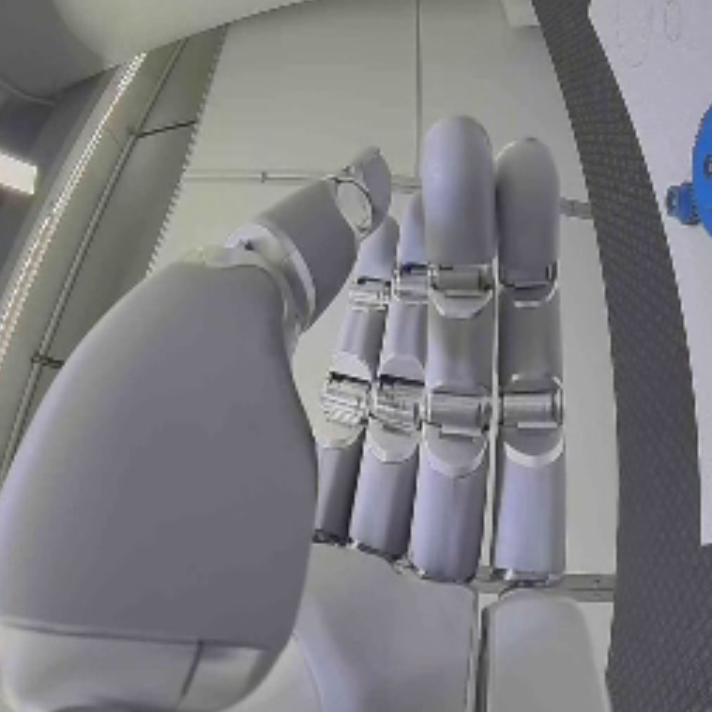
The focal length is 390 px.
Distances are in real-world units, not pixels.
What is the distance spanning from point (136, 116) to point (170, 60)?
15.82 inches

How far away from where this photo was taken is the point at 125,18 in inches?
42.45

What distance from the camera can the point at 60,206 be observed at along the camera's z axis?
4.185 feet

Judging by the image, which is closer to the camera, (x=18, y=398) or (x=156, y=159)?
(x=18, y=398)

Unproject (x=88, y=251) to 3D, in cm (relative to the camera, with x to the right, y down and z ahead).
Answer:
(-119.7, -37.3, 141.8)

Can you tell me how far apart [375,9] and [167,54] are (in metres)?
1.28

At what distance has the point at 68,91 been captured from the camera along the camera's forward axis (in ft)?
4.40

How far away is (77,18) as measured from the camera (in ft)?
3.31

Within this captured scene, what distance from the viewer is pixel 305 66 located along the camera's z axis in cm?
136.8

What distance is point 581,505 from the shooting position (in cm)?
95.9

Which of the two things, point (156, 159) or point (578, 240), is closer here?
point (578, 240)

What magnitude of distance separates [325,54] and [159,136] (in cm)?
90.7

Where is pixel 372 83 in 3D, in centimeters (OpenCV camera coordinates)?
(9.1, -81.9, 131.1)

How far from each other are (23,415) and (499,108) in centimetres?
203.2

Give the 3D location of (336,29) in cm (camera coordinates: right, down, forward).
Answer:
(-4.1, -112.5, 142.3)

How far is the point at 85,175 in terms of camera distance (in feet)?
4.61

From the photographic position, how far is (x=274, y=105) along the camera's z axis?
51.82 inches

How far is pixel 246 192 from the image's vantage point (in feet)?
3.96

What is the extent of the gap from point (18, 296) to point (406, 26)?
1846 mm

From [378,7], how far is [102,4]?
118.2 cm
